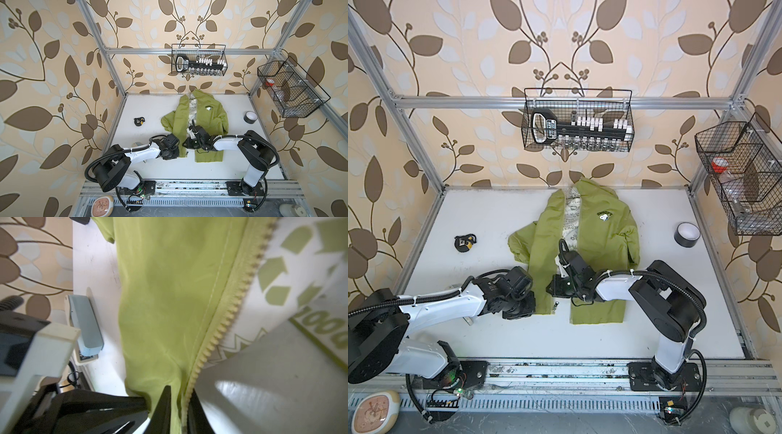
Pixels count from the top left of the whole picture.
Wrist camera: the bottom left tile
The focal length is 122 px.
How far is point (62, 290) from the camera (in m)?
0.45
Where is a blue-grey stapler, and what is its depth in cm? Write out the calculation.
Pixel: (85, 326)
Edge pixels: (79, 295), (90, 362)
Size in the image = sqrt((90 - 79)^2 + (362 - 295)^2) = 68 px
True size: about 14.7 cm
Depth = focal length * true size / size in the image = 122 * 14.7 / 68 = 26.4 cm
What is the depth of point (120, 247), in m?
0.10
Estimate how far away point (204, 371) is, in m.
0.10
